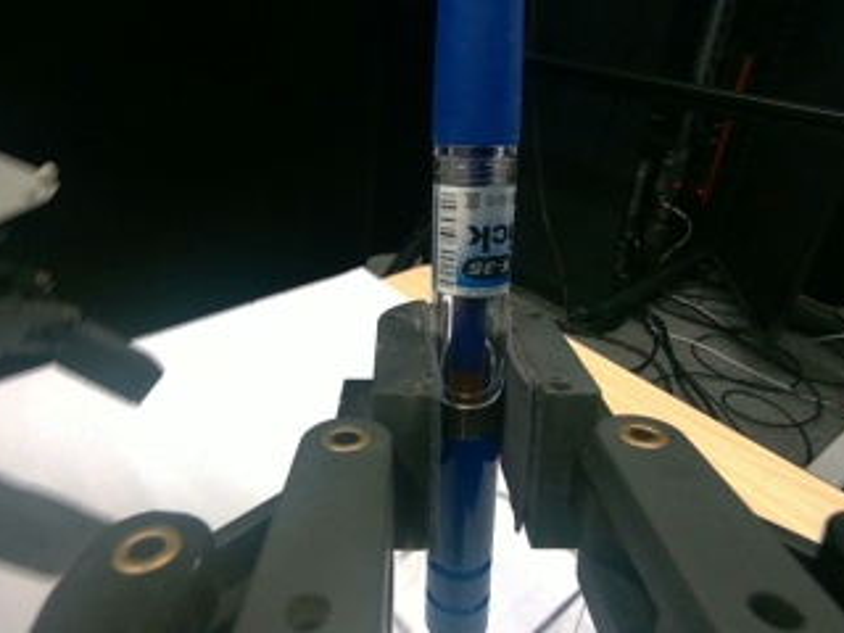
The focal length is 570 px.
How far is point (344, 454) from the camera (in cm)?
6.7
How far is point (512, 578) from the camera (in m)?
0.283
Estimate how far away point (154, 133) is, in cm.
95.6
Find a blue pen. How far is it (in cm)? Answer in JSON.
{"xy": [481, 40], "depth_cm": 7.8}
